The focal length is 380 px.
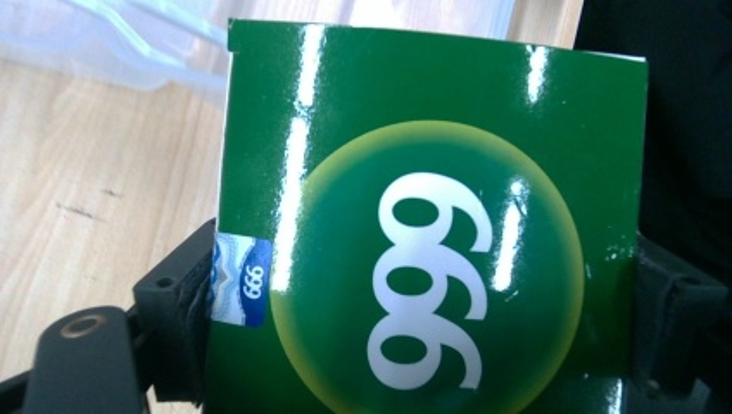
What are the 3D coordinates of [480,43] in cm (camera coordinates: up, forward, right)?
(3.0, 6.9, 2.1)

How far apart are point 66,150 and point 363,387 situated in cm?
32.1

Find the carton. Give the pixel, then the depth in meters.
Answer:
(432, 250), 0.070 meters

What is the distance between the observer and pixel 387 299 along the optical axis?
7.0 centimetres

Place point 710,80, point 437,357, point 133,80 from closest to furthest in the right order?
1. point 437,357
2. point 710,80
3. point 133,80

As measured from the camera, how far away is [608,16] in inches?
11.11

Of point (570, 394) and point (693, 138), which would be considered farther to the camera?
point (693, 138)

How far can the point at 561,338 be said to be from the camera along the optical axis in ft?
0.229

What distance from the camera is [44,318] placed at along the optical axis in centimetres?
27.7

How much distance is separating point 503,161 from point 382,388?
48 millimetres

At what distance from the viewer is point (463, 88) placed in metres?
0.070

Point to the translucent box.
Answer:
(130, 42)

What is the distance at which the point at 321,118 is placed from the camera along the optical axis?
7.1 centimetres

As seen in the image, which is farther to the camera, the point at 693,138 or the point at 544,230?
the point at 693,138

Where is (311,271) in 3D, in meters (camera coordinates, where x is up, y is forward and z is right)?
(-0.012, 0.071, -0.010)

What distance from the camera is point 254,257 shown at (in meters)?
0.071

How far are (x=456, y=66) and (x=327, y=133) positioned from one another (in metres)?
0.027

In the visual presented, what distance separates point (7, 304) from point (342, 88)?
0.350m

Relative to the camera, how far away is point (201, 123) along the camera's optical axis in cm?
27.7
